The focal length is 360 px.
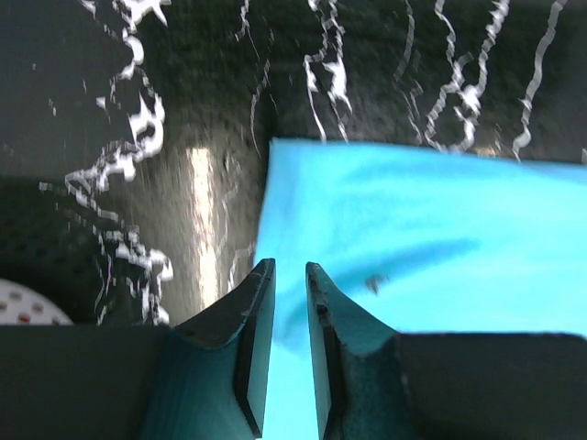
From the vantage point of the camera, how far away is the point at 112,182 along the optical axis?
17.5cm

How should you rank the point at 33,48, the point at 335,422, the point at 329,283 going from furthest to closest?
the point at 33,48
the point at 329,283
the point at 335,422

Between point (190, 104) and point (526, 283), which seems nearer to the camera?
point (190, 104)

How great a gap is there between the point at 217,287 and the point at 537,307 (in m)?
0.186

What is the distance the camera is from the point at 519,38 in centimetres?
16.2

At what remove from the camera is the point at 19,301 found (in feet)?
0.560

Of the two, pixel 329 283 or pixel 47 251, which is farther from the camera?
pixel 47 251

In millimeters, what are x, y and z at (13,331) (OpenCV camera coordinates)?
(-27, 10, 34)

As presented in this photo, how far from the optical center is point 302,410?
8.68 inches

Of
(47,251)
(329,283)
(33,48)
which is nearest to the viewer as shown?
(329,283)

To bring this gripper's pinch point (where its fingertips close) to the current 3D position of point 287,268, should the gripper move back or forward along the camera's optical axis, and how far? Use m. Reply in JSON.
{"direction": "forward", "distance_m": 0.041}

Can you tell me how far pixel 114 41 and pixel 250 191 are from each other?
0.290ft

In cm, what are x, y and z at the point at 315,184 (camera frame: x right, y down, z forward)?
(1.0, -1.9, 17.7)

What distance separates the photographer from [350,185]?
7.01 inches

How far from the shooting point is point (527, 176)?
0.182 m

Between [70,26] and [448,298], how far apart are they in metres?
0.229

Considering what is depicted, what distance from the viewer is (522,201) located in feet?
0.606

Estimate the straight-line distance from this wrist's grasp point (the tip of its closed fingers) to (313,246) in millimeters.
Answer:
40

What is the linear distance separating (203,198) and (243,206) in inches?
0.81

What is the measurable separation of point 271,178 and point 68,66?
103 mm

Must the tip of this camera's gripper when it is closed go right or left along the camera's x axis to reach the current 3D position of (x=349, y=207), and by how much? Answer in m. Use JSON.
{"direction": "right", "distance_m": 0.030}

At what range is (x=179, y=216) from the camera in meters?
0.183

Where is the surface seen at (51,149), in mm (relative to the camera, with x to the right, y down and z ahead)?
(-115, -35, 168)

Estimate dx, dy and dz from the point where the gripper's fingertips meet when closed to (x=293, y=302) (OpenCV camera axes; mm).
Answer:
(1, 24, 47)

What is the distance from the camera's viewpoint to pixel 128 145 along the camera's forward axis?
0.169 meters

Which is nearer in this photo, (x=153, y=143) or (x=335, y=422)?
(x=335, y=422)

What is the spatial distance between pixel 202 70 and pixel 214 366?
147mm
